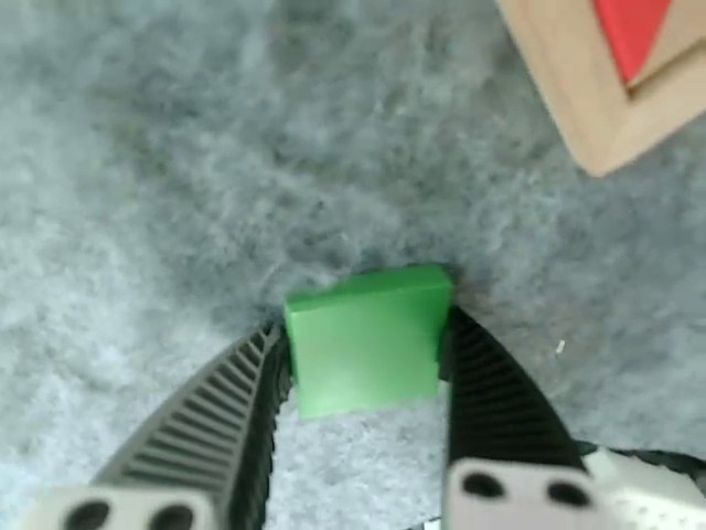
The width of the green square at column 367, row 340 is 4cm.
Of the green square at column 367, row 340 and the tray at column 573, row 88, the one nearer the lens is the tray.
